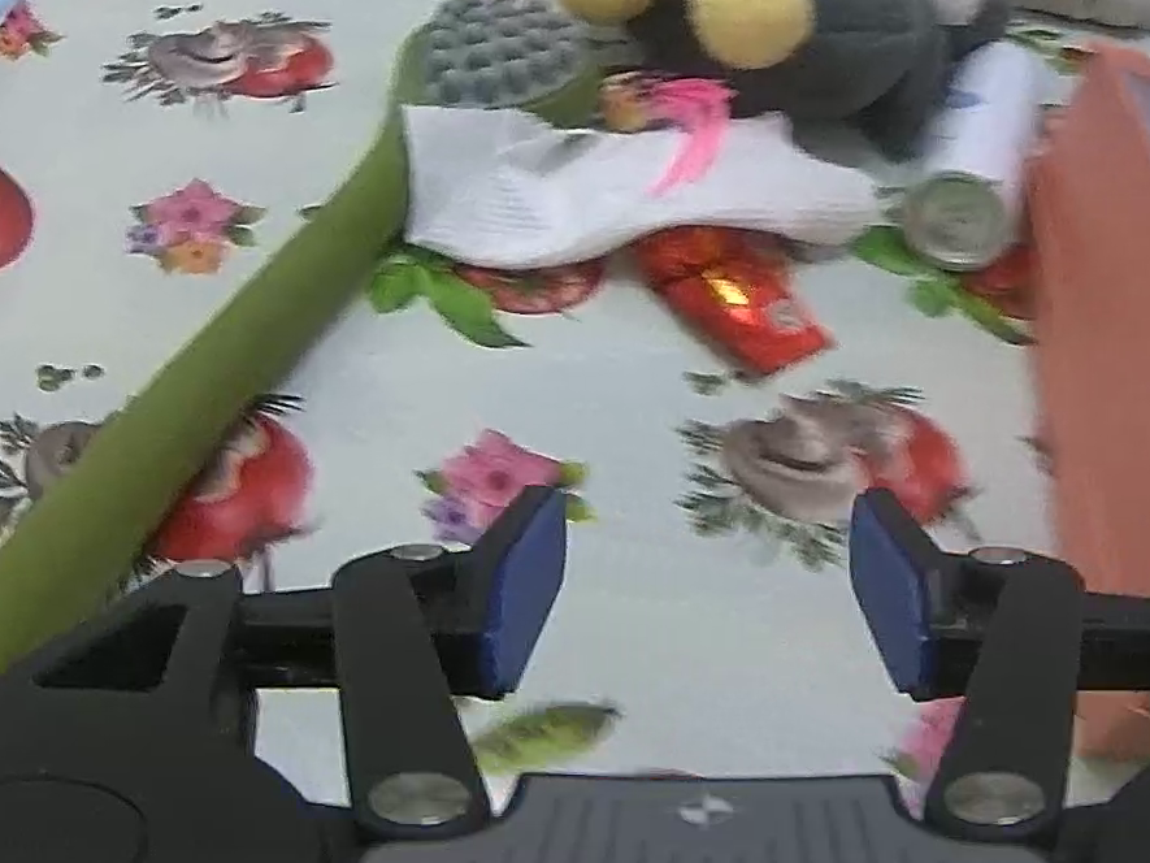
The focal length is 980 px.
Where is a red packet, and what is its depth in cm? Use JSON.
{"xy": [740, 300], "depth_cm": 43.0}
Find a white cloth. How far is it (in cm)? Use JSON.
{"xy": [636, 196], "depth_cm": 42.1}
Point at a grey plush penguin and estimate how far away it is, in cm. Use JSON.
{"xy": [817, 14], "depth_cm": 45.4}
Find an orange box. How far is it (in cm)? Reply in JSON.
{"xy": [1116, 300], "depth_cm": 38.8}
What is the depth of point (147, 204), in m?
0.38
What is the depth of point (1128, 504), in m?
0.33
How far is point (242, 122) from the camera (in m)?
0.43
